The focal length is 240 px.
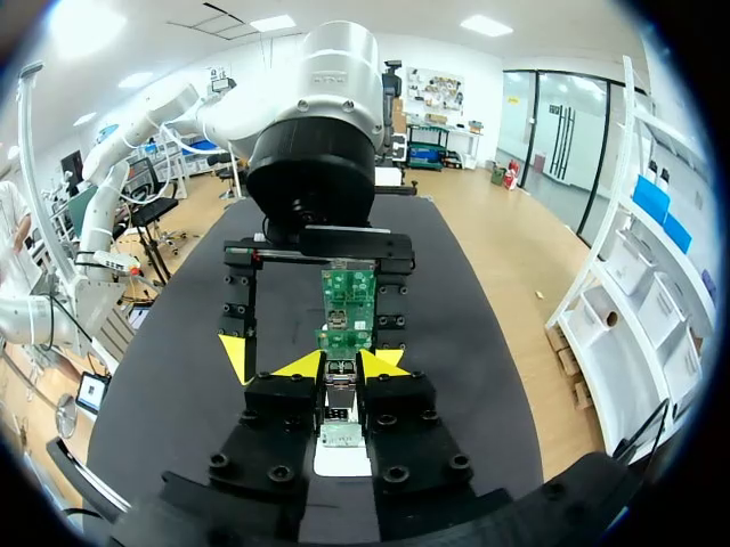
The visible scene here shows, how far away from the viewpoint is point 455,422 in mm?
236

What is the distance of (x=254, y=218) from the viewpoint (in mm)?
655

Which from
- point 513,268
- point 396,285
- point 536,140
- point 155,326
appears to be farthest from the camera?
point 536,140

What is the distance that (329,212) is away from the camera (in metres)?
0.137

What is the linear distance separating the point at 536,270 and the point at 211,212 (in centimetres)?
339.2

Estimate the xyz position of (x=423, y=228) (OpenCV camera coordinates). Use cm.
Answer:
(19.1, -9.7, 60.3)

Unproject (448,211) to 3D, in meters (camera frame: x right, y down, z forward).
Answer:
(1.029, -0.567, 2.327)

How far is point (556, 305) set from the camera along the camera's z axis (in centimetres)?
126.4

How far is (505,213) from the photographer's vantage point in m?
2.346

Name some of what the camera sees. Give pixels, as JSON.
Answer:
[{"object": "module", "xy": [340, 402]}]

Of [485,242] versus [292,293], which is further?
[485,242]

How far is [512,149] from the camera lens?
3255 mm

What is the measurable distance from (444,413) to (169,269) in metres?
2.228

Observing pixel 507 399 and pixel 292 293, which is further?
pixel 292 293

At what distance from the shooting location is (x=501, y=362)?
29.5cm

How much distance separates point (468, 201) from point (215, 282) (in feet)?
9.238

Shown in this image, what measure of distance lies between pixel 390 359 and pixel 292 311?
0.275 meters

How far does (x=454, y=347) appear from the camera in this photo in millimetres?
329
